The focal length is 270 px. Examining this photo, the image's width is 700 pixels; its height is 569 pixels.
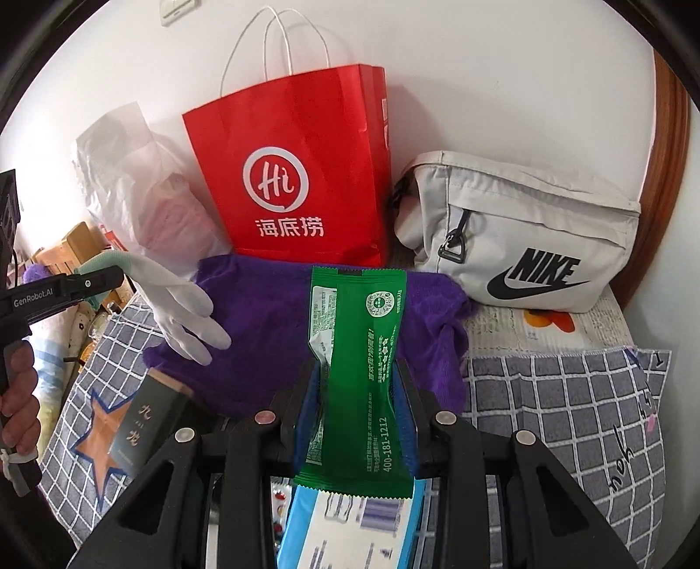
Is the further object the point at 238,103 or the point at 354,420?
the point at 238,103

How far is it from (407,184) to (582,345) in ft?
1.038

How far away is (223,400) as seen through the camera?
0.755 feet

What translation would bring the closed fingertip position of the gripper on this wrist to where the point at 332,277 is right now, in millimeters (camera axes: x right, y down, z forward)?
(-13, -47, 12)

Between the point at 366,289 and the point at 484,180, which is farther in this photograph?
the point at 484,180

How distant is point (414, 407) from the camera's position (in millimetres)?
80

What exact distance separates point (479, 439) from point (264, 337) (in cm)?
29.3

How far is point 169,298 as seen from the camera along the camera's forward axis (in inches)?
7.47

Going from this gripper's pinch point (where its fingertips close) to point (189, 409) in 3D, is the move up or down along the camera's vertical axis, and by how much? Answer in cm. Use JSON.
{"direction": "down", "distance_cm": 7.1}

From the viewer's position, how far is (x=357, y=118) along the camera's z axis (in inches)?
8.55

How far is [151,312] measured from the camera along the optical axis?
37.1 cm

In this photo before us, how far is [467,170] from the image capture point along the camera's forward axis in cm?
24.3

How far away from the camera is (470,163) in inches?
9.36

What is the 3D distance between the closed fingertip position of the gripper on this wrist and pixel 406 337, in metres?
0.173

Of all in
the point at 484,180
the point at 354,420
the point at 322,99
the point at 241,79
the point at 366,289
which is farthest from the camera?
the point at 241,79

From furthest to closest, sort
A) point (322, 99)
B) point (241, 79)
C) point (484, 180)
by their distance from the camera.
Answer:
point (241, 79) > point (484, 180) > point (322, 99)

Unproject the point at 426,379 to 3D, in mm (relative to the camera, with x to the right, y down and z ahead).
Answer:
(69, 79, 249)

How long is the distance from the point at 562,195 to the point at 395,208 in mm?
222

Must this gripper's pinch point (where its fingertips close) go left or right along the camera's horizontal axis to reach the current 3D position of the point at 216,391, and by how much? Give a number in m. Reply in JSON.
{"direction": "left", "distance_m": 0.149}

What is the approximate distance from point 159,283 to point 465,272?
0.315 m

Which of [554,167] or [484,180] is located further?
[554,167]

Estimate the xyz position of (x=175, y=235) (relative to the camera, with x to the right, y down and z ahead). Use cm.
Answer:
(-26.1, -9.0, 32.0)

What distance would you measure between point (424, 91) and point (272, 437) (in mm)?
390

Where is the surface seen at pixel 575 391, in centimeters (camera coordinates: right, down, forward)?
(25.2, 10.8, 21.8)

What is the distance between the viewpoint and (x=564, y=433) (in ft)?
0.626

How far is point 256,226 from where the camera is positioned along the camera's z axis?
0.336m

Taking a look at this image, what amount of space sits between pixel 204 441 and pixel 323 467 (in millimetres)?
51
